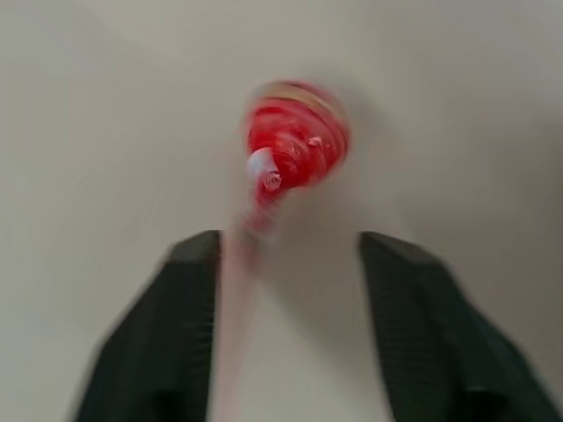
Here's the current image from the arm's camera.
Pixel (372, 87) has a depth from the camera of 12.2 centimeters.
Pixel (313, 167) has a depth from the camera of 10.2 centimeters.
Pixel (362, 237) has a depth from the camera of 11.0 centimeters.
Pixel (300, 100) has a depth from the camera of 10.6 centimeters.
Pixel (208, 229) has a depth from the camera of 10.9 centimeters.
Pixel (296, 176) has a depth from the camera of 10.2 centimeters.
